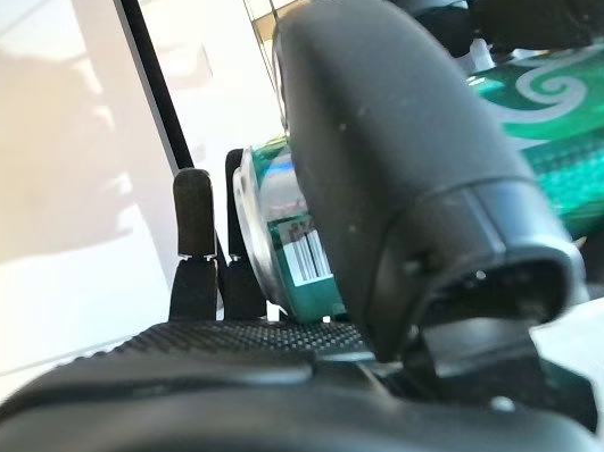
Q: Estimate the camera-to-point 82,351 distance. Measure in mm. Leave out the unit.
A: 294
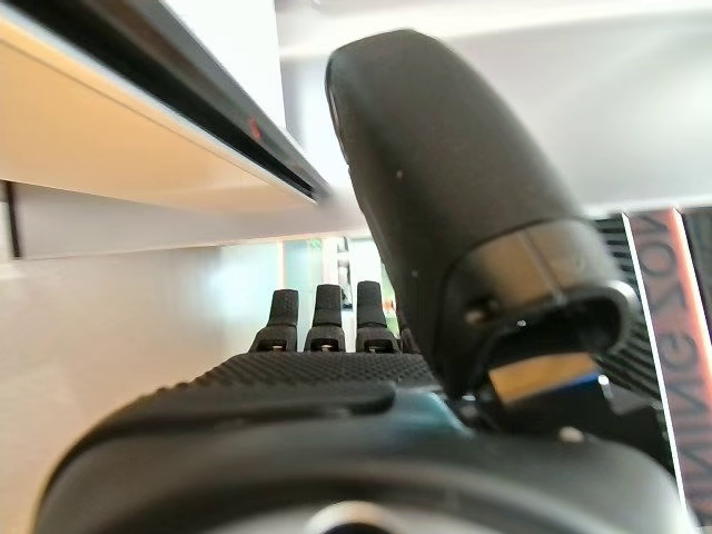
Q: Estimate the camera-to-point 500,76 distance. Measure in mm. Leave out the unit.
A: 653
